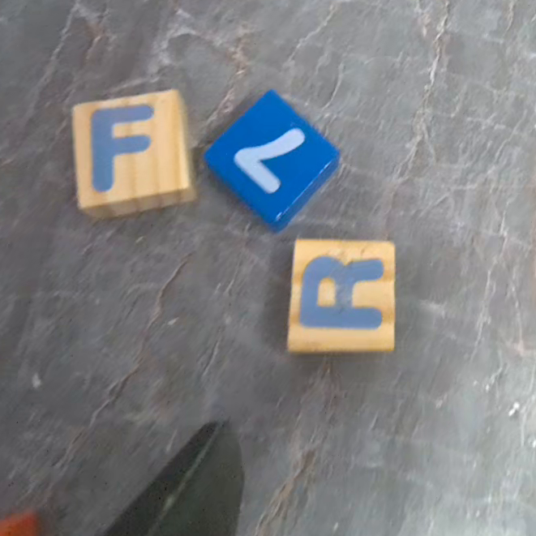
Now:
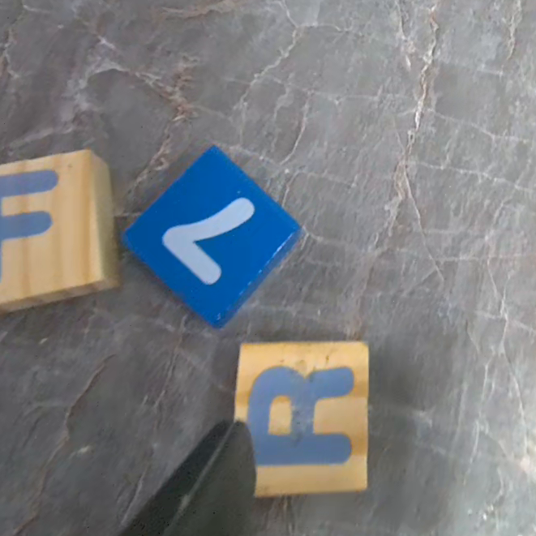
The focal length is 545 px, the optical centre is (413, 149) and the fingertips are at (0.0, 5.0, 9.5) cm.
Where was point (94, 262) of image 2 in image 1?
[182, 173]
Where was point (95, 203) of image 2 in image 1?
[181, 131]
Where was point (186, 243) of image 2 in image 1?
[253, 161]
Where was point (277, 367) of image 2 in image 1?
[324, 256]
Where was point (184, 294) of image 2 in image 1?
[251, 201]
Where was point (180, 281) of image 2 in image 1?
[248, 190]
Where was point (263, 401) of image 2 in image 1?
[313, 281]
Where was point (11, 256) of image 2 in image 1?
[121, 167]
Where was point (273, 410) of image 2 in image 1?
[321, 288]
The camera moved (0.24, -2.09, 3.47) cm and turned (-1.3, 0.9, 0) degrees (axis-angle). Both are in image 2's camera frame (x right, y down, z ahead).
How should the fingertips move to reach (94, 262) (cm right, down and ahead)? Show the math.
Match in image 1: (182, 173)
Lens distortion: small
Corrected for the turn = (182, 173) rotated by (1.3, -0.9, 0) degrees = (172, 161)
Disparity in y = 161 - 262 = -101 px
Pixels from centre = 161 - 149 = 12 px
Depth = (focal length × move down - pixels from centre × move ahead) / disparity = (545 × (-2.09) - 12 × 3.47) / (-101) = (-1139.05 - 41.64) / (-101) = -1180.69 / (-101) = 11.7 cm
Right of the camera = (x - centre x) × depth / focal length = (94 - 413) × 11.7 / 545 = -6.8 cm
Down from the camera = (y - centre y) × depth / focal length = (262 - 149) × 11.7 / 545 = 2.4 cm
From the fingertips = (right, down, depth) - fingertips = (-6.8, 2.4, 11.7) - (0.0, 5.0, 9.5) = (-6.8, -2.6, 2.2) cm
Between the fingers? no
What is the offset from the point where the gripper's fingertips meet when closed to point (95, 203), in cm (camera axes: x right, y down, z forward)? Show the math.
Match in image 1: (181, 131)
Lens distortion: small
Corrected for the turn = (181, 131) rotated by (1.3, -0.9, 0) degrees = (171, 118)
Disparity in y = 118 - 203 = -85 px
Pixels from centre = 118 - 149 = -31 px
Depth = (focal length × move down - pixels from centre × move ahead) / disparity = (545 × (-2.09) - (-31) × 3.47) / (-85) = (-1139.05 - (-107.57)) / (-85) = -1031.48 / (-85) = 12.1 cm
Right of the camera = (x - centre x) × depth / focal length = (95 - 413) × 12.1 / 545 = -7.1 cm
Down from the camera = (y - centre y) × depth / focal length = (203 - 149) × 12.1 / 545 = 1.2 cm
From the fingertips = (right, down, depth) - fingertips = (-7.1, 1.2, 12.1) - (0.0, 5.0, 9.5) = (-7.1, -3.8, 2.6) cm
Between the fingers? no
